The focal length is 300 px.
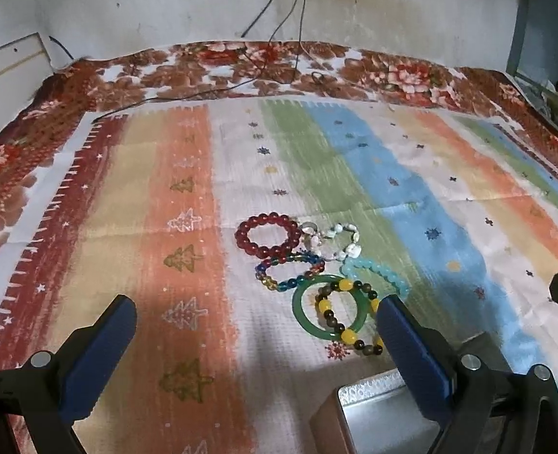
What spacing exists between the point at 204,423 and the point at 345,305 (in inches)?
6.84

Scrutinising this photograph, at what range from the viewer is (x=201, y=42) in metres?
0.90

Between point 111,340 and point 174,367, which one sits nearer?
point 111,340

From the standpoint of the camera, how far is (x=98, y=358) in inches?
2.86

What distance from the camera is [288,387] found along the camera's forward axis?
0.716 ft

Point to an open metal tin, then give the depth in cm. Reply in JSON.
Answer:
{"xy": [388, 438], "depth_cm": 18.4}

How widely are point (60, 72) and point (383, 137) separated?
3.411ft

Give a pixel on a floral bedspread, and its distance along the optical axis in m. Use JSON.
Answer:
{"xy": [251, 66], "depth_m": 0.851}

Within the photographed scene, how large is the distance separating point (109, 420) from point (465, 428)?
0.24 meters

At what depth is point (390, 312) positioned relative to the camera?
0.341 feet

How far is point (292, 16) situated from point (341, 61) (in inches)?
10.06

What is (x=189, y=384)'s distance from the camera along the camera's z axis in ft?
0.67

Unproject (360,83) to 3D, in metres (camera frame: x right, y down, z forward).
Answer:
(0.272, -0.461, 0.864)

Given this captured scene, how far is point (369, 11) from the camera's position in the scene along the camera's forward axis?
89.0 cm

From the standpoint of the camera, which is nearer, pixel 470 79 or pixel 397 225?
pixel 397 225

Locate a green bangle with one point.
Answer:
(332, 307)

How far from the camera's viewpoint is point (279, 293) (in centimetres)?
29.1

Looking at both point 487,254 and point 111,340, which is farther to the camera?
point 487,254

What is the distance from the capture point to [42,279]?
0.843 ft

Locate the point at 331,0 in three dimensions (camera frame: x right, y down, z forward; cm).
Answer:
(21.5, -83.0, 85.7)
